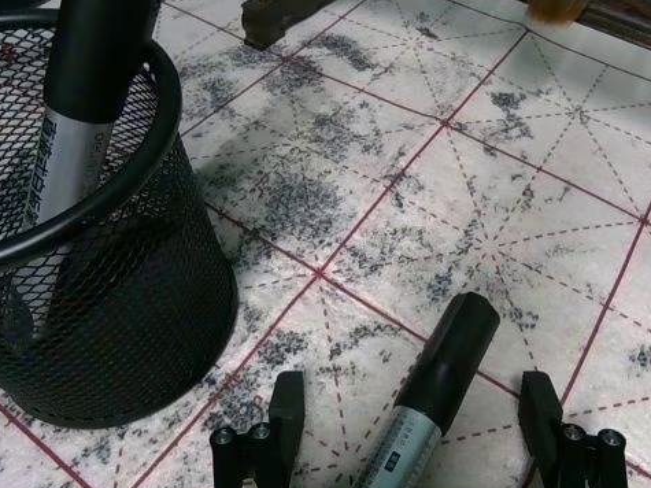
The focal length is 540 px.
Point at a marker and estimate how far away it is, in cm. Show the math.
Pixel: (428, 402)
Opposite edges: (400, 392), (454, 417)
Apparent size = sqrt((454 - 400)^2 + (417 - 392)^2) = 60 px
Physical size ≈ 1.8 cm
Distance from the camera = focal length * physical size / apparent size = 540 * 1.8 / 60 = 16.2 cm
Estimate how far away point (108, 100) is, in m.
0.14
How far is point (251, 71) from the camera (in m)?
0.28
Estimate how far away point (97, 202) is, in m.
0.11
